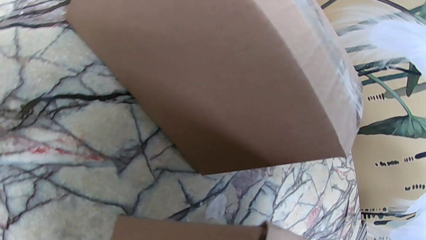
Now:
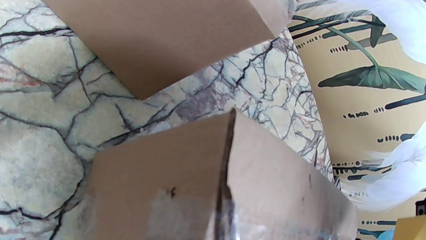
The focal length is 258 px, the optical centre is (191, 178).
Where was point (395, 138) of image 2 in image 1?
[422, 186]
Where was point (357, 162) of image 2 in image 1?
[384, 209]
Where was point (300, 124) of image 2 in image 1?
[336, 176]
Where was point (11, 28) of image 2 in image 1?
[66, 89]
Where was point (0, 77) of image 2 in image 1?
[59, 148]
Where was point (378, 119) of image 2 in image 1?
[407, 167]
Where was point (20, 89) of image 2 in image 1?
[83, 163]
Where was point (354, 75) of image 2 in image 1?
[389, 124]
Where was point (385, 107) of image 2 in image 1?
[415, 157]
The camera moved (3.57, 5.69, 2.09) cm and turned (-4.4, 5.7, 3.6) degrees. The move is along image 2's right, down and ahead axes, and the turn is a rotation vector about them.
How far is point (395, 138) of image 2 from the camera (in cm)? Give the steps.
Match in image 1: (422, 186)
Lens distortion: too large to triangulate
Depth ≈ 52.4 cm
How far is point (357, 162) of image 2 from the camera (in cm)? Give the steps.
Match in image 1: (384, 209)
Lens distortion: too large to triangulate
Depth ≈ 64.5 cm
